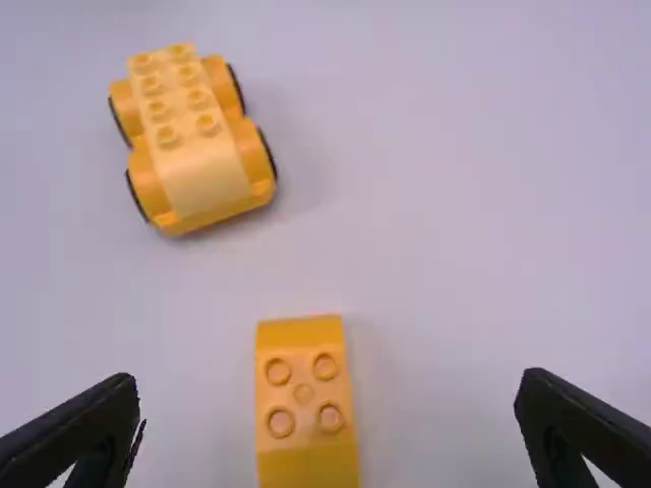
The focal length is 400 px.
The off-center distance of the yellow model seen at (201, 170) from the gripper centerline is 2.0 inches left.
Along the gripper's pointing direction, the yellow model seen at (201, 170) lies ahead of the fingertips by 3.3 inches.
